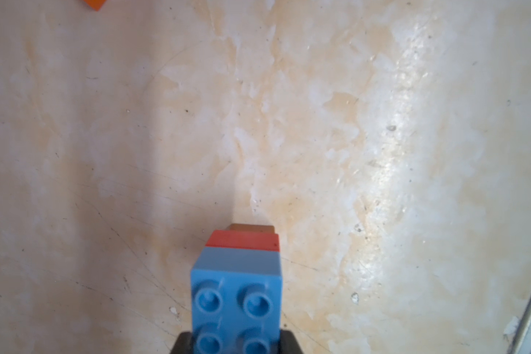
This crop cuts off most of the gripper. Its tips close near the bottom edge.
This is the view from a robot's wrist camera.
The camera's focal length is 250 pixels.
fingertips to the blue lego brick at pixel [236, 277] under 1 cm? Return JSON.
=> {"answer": false}
